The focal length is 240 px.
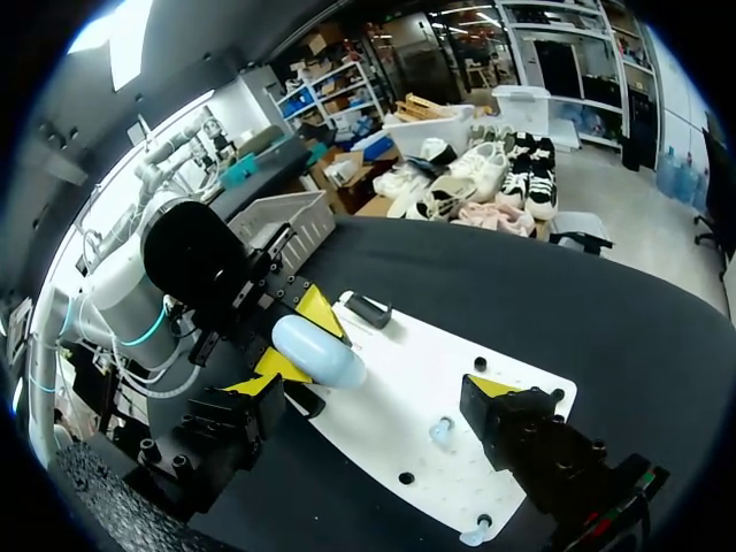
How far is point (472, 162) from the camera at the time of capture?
0.733m

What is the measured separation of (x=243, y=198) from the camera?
114.6cm

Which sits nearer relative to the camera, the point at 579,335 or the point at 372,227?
the point at 579,335

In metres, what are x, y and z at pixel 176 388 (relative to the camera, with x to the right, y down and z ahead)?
(-0.426, 0.216, 0.364)

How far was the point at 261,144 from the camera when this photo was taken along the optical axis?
9.013 feet

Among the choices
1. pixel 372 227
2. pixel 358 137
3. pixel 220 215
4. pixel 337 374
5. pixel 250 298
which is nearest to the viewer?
pixel 337 374

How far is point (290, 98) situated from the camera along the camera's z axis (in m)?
3.396

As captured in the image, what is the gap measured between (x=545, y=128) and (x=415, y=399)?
1.335 meters

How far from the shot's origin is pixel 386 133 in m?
1.916

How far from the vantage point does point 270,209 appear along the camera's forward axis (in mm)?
589

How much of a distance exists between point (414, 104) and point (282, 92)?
14.347ft

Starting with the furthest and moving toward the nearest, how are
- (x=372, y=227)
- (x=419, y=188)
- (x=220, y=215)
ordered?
(x=220, y=215) > (x=419, y=188) > (x=372, y=227)

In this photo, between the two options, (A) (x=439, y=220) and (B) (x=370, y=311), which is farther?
(A) (x=439, y=220)

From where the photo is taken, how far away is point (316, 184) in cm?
141.5

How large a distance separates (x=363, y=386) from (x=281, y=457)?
0.447 ft

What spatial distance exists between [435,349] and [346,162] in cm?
181.6

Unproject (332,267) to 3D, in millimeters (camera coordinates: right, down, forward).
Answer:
(-66, -35, 393)

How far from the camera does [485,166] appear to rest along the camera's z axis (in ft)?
2.331

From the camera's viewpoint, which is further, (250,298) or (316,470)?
(316,470)

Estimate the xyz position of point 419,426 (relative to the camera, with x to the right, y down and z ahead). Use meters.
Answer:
(0.041, 0.122, 0.189)

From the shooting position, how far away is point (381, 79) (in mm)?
2353

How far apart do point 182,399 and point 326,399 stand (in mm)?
363

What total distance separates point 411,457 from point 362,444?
4.8cm
